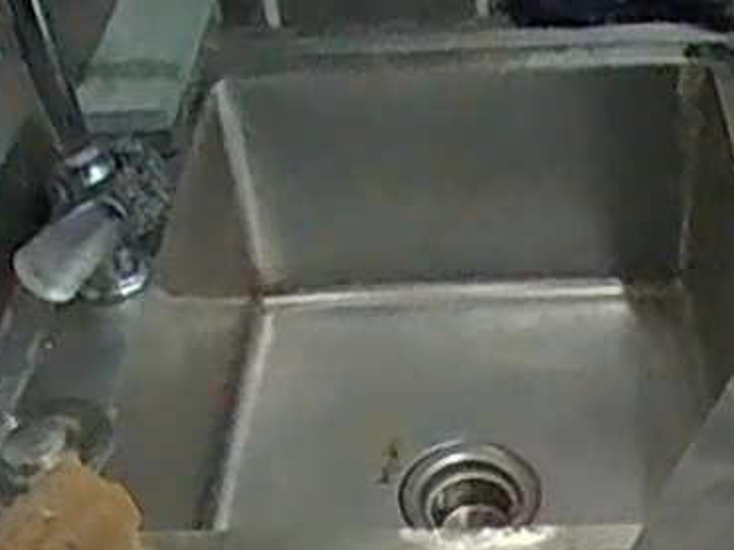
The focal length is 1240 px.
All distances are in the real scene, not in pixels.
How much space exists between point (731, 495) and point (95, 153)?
50.3 centimetres

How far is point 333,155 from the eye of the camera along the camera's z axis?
43.00 inches

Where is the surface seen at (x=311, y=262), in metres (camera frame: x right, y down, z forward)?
(-0.050, -0.011, 1.138)

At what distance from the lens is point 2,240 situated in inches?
30.75

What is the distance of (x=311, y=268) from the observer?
1.140 meters

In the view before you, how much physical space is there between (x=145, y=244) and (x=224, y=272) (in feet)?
0.642

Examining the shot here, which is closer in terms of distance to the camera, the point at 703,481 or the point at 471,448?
the point at 703,481

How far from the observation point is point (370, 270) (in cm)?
117.2

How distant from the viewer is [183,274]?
966 mm

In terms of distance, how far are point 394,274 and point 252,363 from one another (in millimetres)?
175

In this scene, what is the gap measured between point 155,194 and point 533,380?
388 millimetres

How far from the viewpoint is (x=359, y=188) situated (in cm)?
113.1

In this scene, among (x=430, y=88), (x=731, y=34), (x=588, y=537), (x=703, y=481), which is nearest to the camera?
(x=703, y=481)

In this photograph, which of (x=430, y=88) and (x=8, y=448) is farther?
(x=430, y=88)

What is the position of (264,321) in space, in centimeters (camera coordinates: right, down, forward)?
(-9.5, 4.3, 115.5)

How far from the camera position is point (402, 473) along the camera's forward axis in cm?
99.8

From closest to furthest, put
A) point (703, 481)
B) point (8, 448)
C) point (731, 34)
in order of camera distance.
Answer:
1. point (703, 481)
2. point (8, 448)
3. point (731, 34)

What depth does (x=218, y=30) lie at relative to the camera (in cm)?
104.3

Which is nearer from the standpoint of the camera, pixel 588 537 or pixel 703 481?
pixel 703 481

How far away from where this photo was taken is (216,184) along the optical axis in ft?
3.174

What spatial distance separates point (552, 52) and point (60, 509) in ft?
1.991

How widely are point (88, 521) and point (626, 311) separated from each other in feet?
2.060

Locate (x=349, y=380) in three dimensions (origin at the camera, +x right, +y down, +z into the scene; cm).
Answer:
(-1.6, 9.5, 111.4)
